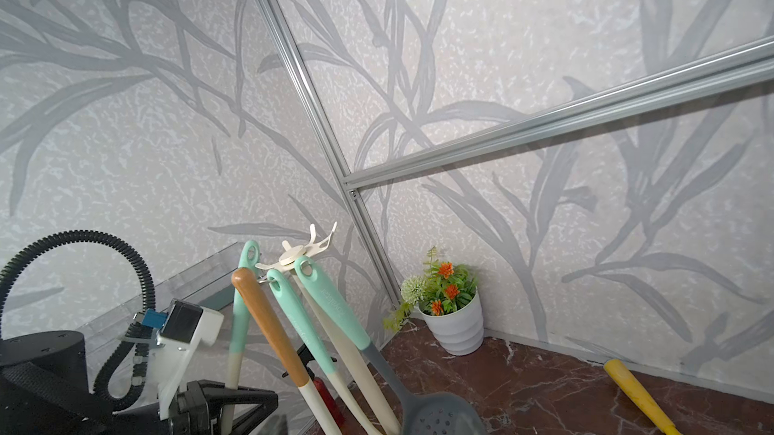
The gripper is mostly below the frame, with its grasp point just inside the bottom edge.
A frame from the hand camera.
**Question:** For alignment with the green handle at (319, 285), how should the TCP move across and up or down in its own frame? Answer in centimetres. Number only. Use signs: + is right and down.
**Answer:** (-4.5, 5.6)

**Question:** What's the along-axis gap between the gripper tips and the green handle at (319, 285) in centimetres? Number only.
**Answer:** 16.5

